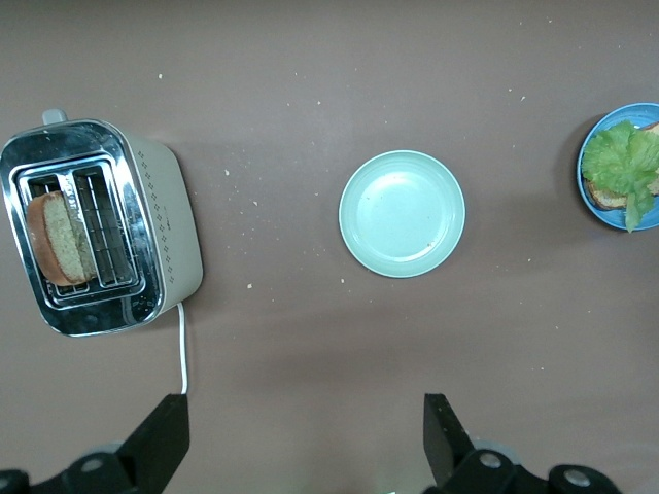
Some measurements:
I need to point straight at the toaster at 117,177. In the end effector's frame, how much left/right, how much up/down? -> left 23.4 centimeters, then up 12.0 centimeters
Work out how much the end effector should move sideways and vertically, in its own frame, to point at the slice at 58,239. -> left 28.4 centimeters, then up 5.2 centimeters
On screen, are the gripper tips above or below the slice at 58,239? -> below
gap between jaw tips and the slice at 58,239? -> 39.0 centimeters
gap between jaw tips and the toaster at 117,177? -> 39.6 centimeters
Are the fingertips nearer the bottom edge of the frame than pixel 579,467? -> no
